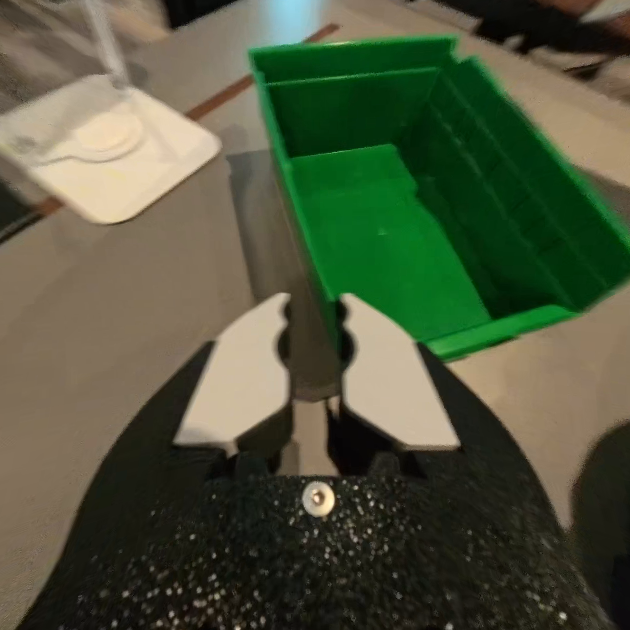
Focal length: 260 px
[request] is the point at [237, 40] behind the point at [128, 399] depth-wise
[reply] Yes.
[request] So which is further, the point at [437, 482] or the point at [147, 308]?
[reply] The point at [147, 308].
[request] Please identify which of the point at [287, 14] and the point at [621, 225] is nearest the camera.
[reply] The point at [621, 225].
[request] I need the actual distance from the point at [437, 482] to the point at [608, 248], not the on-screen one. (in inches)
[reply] 9.4 in.
